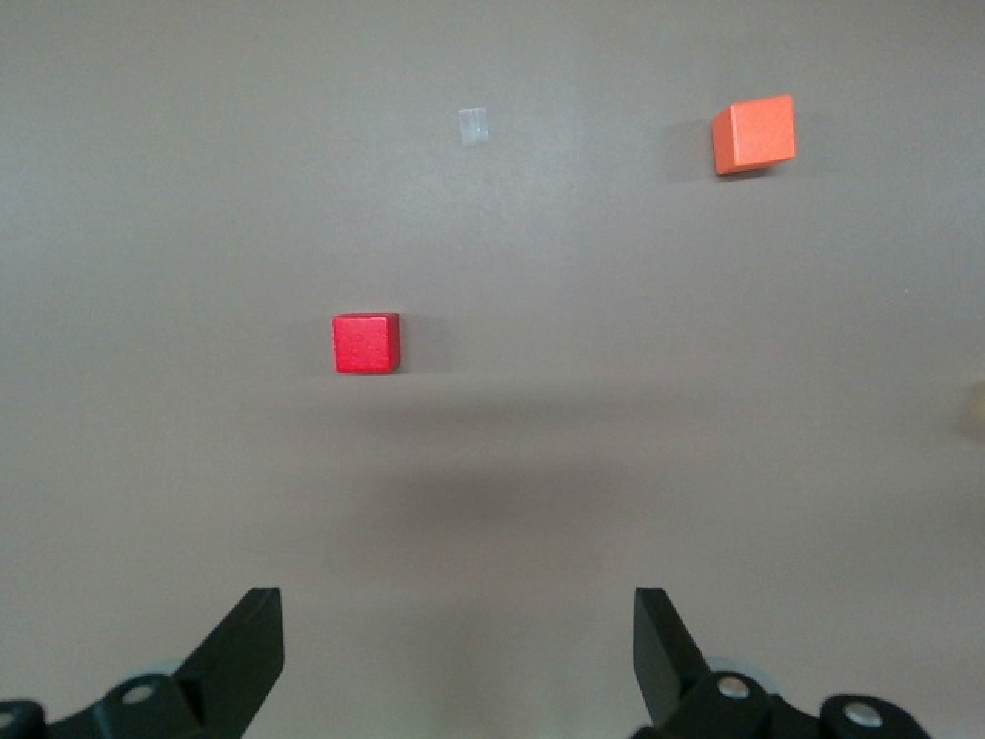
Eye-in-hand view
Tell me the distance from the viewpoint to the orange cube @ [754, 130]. Approximately 48.0 centimetres.
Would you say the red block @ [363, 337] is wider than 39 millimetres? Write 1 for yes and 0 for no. 1
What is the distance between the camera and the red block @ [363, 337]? Depth: 51.3 centimetres.
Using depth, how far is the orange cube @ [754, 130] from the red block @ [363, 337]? That's roughly 36.5 centimetres.
